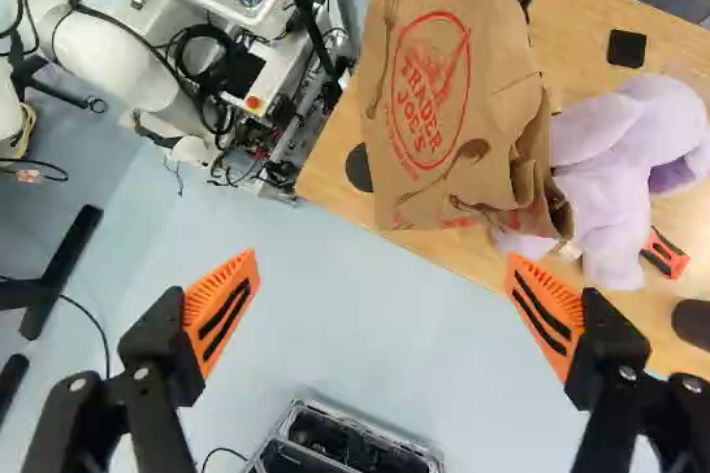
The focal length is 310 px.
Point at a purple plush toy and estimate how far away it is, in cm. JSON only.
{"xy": [633, 142], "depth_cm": 38.1}
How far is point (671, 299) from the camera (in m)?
0.486
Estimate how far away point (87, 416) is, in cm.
9.5
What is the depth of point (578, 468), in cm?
8.0
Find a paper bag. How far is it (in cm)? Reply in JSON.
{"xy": [454, 103], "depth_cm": 33.3}
